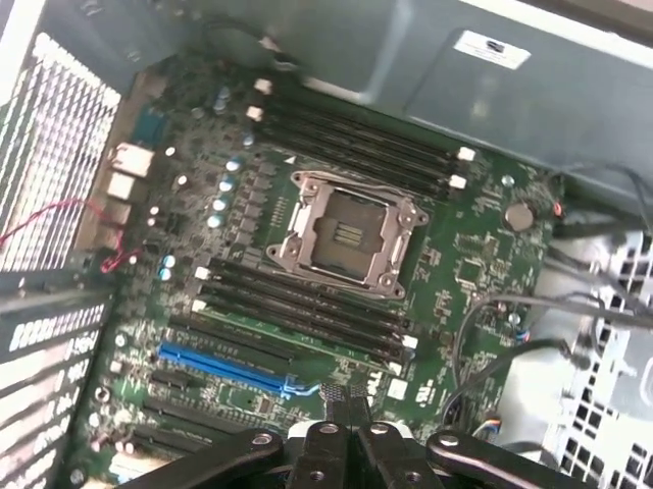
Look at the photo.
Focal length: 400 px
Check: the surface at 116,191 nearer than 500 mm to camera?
Yep.
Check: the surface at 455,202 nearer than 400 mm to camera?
Yep.
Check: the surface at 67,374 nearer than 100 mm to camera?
Nope.
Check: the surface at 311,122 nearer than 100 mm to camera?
Nope.
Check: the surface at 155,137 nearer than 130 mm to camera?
Nope.
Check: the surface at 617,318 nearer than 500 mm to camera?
Yep.
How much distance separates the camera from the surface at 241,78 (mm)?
289 mm.
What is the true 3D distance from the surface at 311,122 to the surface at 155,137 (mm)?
112 mm.
